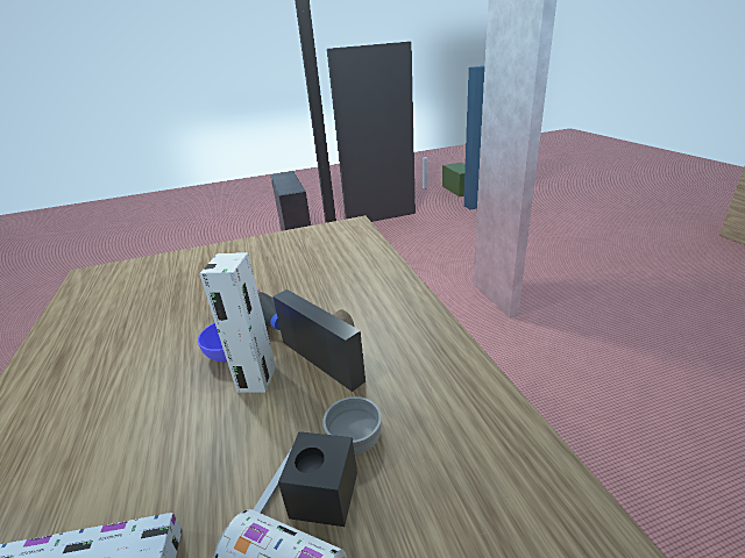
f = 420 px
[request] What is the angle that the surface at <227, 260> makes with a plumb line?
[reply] Approx. 90 deg
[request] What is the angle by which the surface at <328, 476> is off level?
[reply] Approx. 0 deg
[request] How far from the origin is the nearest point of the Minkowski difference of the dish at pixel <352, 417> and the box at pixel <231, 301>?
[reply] Approx. 0.132 meters
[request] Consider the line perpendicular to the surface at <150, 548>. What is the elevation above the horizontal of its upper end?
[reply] Approx. 90 deg
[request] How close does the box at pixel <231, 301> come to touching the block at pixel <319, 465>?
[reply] Approx. 0.166 meters
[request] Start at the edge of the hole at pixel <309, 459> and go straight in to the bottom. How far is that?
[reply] Approx. 0.013 meters
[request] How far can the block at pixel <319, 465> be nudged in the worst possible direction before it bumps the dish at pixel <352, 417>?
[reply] Approx. 0.021 meters
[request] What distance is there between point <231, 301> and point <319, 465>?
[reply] Approx. 0.255 meters
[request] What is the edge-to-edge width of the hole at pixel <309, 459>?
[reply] Approx. 0.034 meters
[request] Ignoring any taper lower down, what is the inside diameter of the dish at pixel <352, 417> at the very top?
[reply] Approx. 0.075 meters
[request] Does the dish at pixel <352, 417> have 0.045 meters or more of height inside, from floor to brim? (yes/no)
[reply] No
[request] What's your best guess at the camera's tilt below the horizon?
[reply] Approx. 30 deg
